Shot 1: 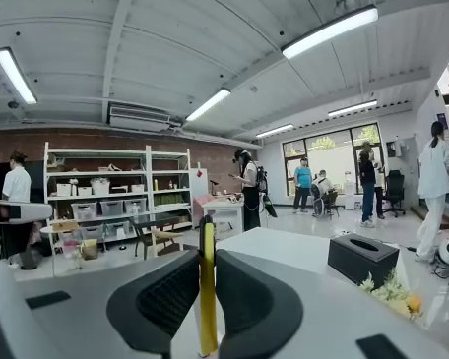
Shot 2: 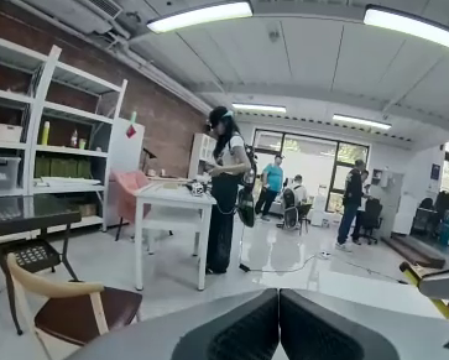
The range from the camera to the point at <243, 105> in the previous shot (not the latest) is 340 cm.
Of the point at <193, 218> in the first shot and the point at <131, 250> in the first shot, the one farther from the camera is the point at <193, 218> in the first shot.
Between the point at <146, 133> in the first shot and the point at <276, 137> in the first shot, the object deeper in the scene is the point at <276, 137> in the first shot.
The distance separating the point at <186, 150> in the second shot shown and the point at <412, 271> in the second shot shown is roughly 481 cm.
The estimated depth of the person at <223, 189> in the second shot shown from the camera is 171 cm.
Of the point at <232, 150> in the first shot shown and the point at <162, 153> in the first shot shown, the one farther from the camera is the point at <232, 150> in the first shot shown.
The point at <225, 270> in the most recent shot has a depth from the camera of 179 cm.
